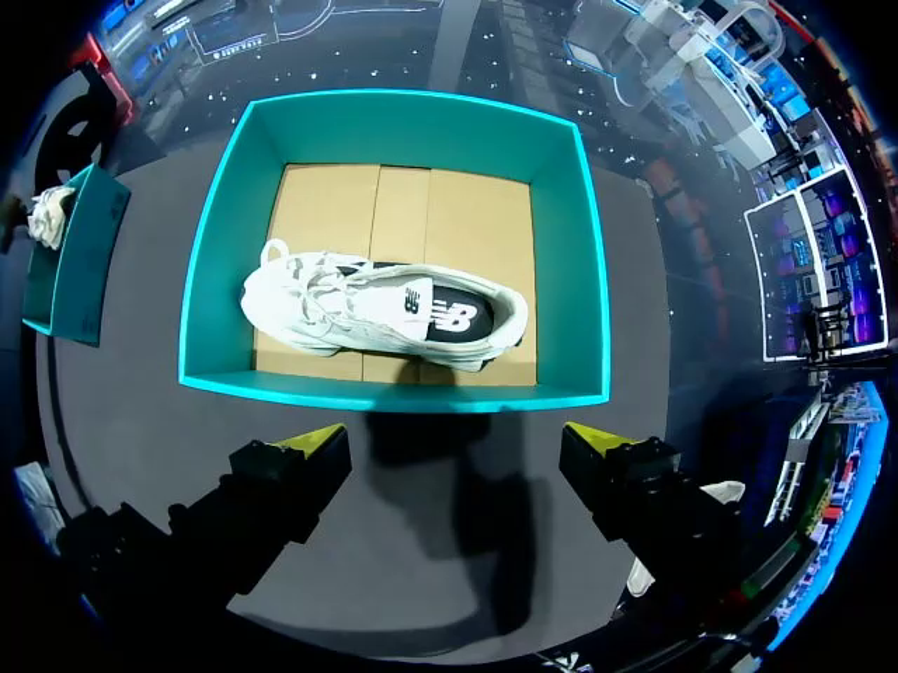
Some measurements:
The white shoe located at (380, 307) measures 75mm across.
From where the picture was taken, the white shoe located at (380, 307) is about 244mm away.
